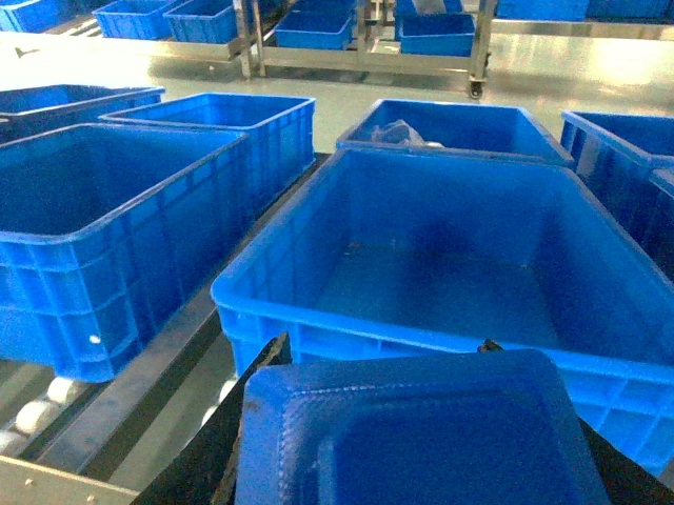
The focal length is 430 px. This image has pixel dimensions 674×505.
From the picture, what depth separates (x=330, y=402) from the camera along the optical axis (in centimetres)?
6.1

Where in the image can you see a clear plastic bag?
(395, 130)

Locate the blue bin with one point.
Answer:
(316, 314)

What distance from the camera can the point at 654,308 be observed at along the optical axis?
30.9cm

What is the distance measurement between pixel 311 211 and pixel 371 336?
24.3 centimetres

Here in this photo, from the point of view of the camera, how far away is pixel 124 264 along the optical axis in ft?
1.354

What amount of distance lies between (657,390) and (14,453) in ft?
1.613

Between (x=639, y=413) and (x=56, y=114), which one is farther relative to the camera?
(x=56, y=114)

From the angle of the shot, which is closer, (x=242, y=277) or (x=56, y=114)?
(x=242, y=277)

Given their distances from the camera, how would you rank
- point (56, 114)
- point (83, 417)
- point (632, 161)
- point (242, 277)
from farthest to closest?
point (56, 114) → point (632, 161) → point (83, 417) → point (242, 277)

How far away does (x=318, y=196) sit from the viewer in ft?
1.620

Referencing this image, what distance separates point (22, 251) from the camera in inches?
13.76

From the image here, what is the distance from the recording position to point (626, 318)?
34.9cm

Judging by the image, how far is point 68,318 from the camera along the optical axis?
0.384 metres

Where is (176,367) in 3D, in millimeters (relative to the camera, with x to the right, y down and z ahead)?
(-173, 109, 429)

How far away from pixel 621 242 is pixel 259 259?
12.51 inches

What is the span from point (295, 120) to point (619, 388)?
0.858m

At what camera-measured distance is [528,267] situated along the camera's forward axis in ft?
2.074

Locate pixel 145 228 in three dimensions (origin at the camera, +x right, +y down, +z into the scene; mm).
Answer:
(-210, -34, 443)
